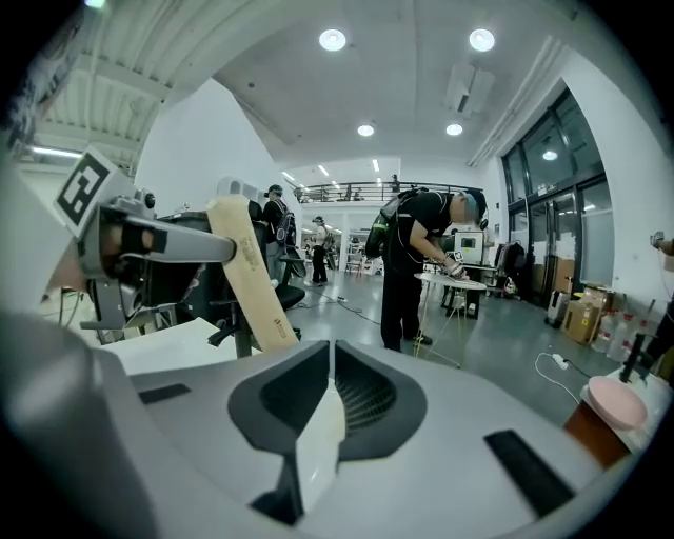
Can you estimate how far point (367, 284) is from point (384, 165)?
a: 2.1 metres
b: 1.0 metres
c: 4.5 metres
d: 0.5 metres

c

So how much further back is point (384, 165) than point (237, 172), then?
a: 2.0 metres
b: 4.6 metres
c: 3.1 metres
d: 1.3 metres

c

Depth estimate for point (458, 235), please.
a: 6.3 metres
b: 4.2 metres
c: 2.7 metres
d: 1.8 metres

d

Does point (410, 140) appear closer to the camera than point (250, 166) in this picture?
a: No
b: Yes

a

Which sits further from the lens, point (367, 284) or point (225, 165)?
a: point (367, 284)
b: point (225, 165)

a

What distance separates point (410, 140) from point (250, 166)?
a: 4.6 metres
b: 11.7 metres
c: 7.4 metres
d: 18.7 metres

a

